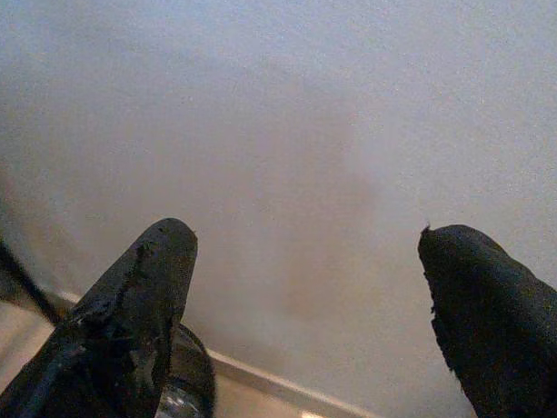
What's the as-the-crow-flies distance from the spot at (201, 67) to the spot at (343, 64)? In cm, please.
11.4 cm
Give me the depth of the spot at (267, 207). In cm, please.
37.9 cm
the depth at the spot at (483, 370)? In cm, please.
7.4 cm
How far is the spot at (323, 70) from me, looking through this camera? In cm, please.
25.7 cm
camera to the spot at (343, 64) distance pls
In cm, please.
24.9 cm
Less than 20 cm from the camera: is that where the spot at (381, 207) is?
No
